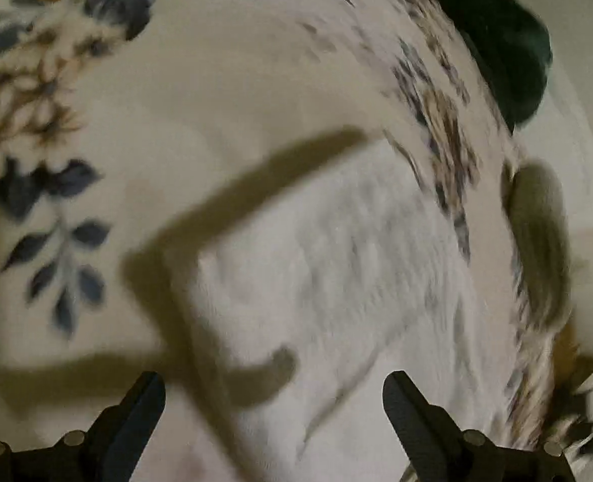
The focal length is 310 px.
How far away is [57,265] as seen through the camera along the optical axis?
3.64 inches

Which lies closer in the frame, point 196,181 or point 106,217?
point 106,217

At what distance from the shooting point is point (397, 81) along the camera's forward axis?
0.29 m

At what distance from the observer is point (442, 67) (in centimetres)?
45.6

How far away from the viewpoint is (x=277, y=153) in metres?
0.17

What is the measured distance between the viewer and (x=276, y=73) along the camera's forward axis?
193 mm

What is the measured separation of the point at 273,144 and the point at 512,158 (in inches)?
36.25

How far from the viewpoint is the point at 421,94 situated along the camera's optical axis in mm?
329

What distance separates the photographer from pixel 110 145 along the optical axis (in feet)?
0.38

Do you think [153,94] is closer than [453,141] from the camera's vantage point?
Yes

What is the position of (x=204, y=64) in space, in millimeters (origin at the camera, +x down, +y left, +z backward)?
(-111, 53, -163)

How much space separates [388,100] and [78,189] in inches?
10.42

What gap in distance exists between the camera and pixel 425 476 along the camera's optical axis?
6.2 cm

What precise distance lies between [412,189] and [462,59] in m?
0.76

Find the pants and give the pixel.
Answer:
(320, 308)

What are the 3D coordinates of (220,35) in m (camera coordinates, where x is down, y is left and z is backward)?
(-0.144, 0.048, -0.174)

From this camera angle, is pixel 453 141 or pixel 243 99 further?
pixel 453 141

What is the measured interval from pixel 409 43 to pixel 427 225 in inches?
12.77
